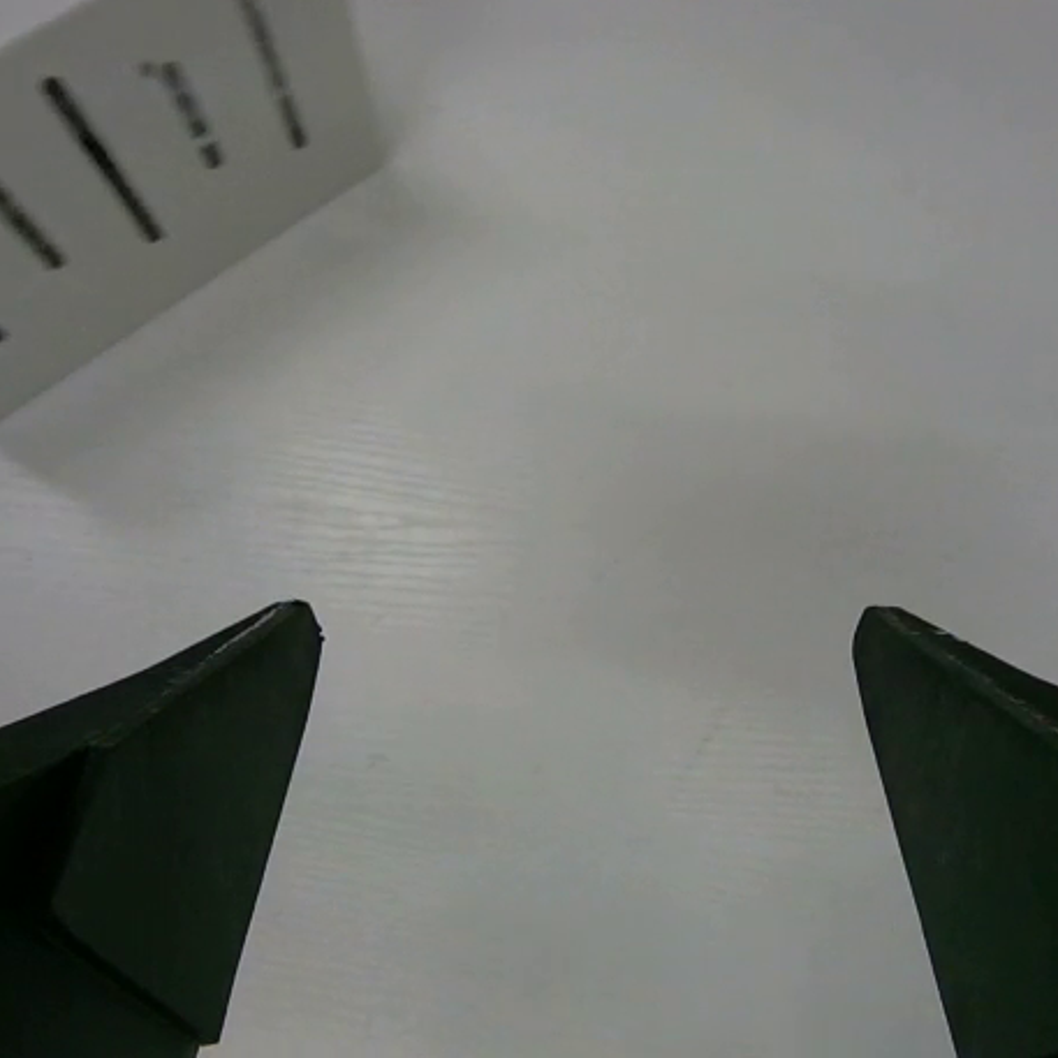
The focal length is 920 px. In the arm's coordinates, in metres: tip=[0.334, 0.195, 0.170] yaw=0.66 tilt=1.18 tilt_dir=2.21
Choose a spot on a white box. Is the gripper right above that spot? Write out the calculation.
White box: at (112, 119)
Where the gripper would land: (565, 720)
Error right in the picture ≈ -0.138 m
Error up in the picture ≈ 0.165 m
Picture right, in the arm's axes = (cos(yaw), sin(yaw)) = (cos(0.66), sin(0.66)) = (0.790, 0.613)
Picture up, in the arm's axes = (-sin(yaw), cos(yaw)) = (-0.613, 0.790)
Move = error right · picture right + error up · picture up = -0.138 · (0.790, 0.613) + 0.165 · (-0.613, 0.790) = (-0.210, 0.046) m
Target = tip + move = (0.334, 0.195) + (-0.210, 0.046) = (0.124, 0.241) m
Distance to move = √((-0.210)² + 0.046²) = 0.215 m
Lined up (within 0.02 m)? 0.215 ≥ 0.02, so no
